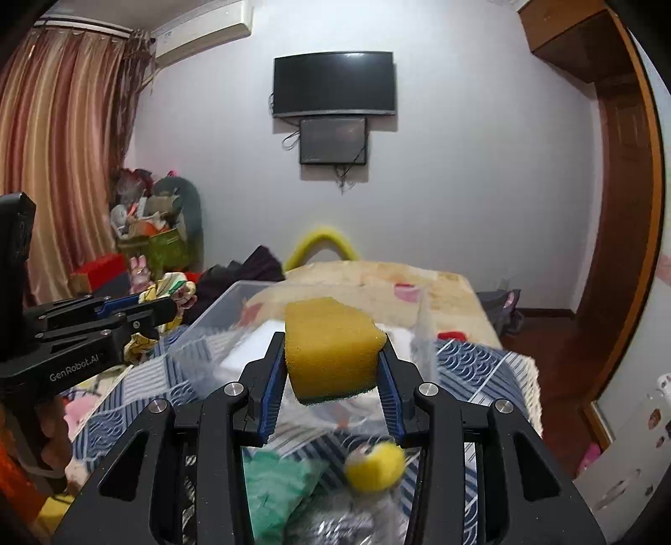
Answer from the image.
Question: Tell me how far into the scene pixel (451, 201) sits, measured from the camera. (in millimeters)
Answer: Approx. 1384 mm.

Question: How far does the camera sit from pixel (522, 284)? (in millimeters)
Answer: Approx. 1493 mm.

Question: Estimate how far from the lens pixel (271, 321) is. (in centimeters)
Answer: Approx. 32.7 cm.

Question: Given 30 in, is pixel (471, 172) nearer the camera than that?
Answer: No.

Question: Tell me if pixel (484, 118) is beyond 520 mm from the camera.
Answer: Yes.

